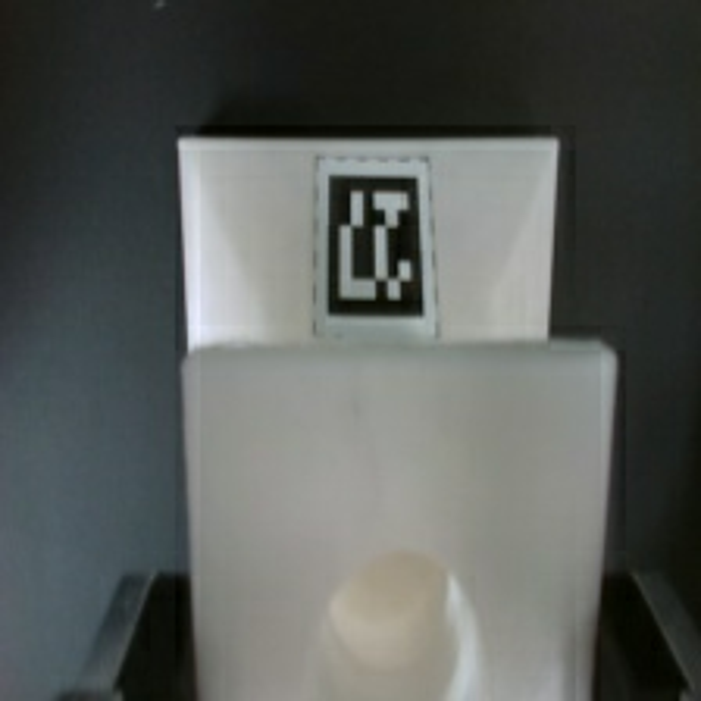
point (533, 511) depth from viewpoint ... 6.9 cm
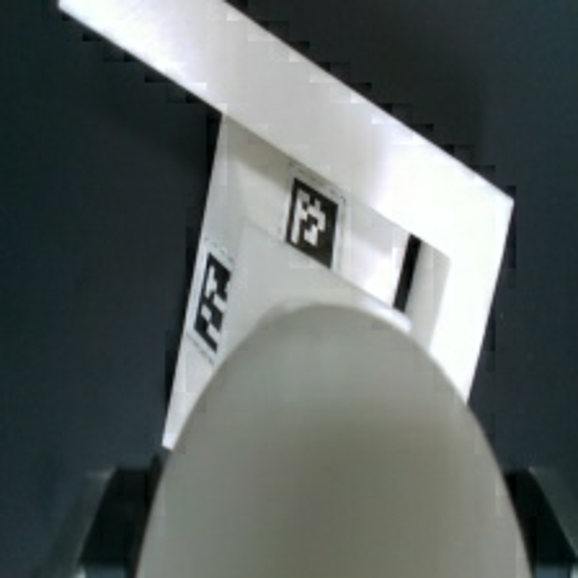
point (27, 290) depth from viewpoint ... 17.7 cm
